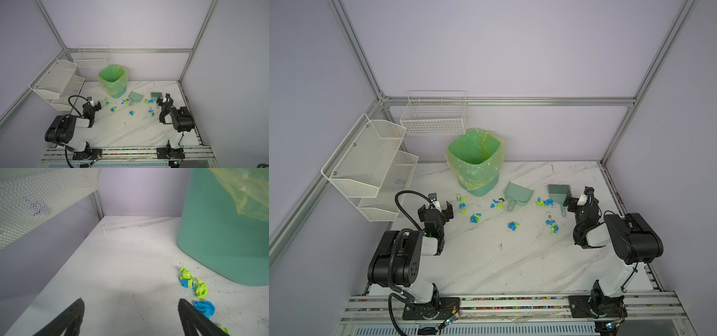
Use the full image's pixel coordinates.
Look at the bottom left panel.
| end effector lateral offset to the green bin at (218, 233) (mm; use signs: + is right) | 140 |
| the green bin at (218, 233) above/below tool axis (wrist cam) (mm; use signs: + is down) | -43 |
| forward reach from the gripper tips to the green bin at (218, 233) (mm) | 84 |
